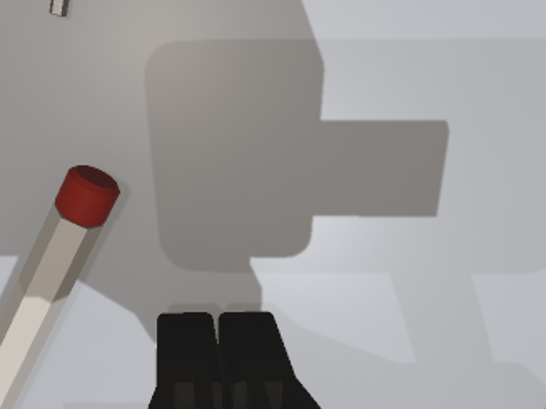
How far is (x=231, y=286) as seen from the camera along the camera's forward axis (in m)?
0.116

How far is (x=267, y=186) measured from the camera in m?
0.109

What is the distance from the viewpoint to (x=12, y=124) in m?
0.096

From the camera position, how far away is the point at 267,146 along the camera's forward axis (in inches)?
4.18

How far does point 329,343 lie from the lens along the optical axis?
12.5 centimetres

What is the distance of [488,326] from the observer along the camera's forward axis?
0.425ft

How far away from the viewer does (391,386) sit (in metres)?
0.132

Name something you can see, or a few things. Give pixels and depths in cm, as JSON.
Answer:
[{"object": "pencil", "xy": [29, 314], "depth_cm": 10.0}]
